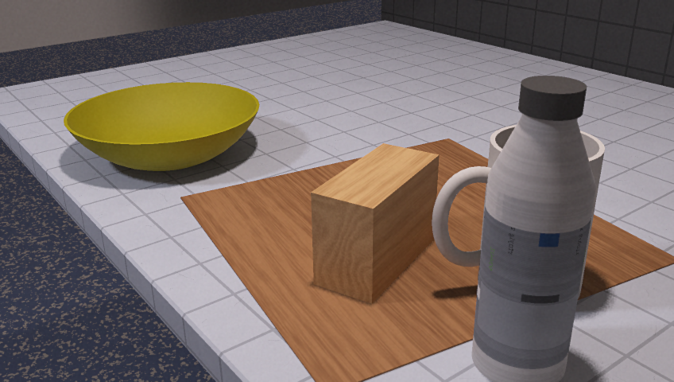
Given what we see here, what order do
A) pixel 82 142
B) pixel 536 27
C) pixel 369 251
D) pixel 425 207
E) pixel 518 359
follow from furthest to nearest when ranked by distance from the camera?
pixel 536 27
pixel 82 142
pixel 425 207
pixel 369 251
pixel 518 359

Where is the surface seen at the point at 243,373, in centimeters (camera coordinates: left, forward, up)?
(5.3, 38.3, -10.3)

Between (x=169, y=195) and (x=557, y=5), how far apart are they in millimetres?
645

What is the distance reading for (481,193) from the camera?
58.7 cm

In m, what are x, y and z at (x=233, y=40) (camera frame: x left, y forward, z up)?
(0.714, 4.671, 1.037)

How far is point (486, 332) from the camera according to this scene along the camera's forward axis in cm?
36.8

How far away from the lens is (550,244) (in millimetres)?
329

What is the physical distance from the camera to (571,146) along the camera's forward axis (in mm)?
319

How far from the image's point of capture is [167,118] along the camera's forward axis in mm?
732

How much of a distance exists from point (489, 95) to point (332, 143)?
0.248 meters

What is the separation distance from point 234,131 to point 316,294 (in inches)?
8.78

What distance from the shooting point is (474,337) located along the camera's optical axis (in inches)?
15.22

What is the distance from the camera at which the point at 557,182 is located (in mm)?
319

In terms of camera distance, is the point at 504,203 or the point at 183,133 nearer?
the point at 504,203

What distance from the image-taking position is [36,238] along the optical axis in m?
2.183

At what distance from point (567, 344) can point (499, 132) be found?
5.50 inches

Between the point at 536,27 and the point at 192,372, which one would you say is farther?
the point at 192,372
